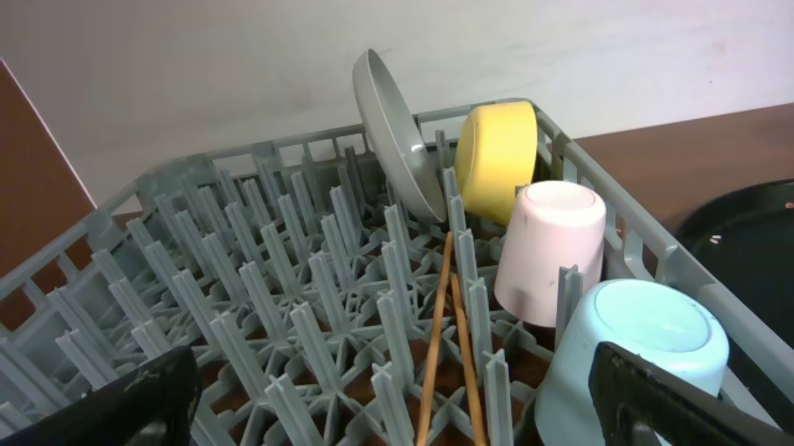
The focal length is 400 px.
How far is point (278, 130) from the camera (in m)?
0.61
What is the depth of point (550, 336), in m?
0.29
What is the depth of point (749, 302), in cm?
29.2
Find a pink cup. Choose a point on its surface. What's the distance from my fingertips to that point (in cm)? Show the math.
Where the fingertips would meet: pixel (393, 366), depth ≈ 9.5 cm
Pink cup: pixel (558, 218), depth ≈ 25.0 cm
Ahead = object depth - fingertip depth = 25.0 - 9.5 = 15.5 cm
Right of the fingertips ≈ 10.1 cm
Down from the fingertips ≈ -3.7 cm
Total distance = sqrt(ahead^2 + right^2 + down^2) = sqrt(15.5^2 + 10.1^2 + (-3.7)^2) = 18.9 cm
